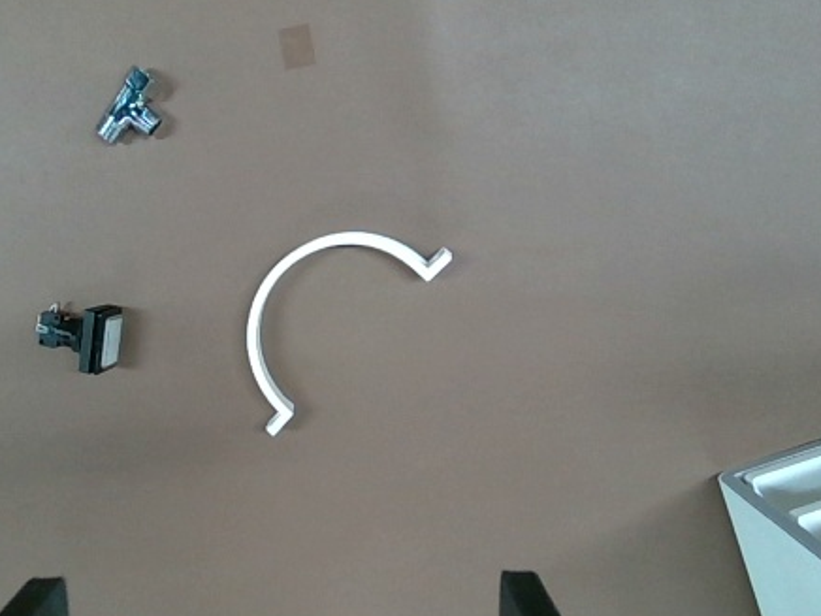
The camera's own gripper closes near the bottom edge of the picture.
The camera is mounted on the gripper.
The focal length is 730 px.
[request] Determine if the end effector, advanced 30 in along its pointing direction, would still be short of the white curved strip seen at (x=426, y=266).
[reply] No.
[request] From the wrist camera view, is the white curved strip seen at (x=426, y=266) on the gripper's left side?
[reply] No.
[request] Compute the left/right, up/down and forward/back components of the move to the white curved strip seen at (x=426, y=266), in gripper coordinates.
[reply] 3.1 in to the right, 2.5 in up and 15.5 in forward.
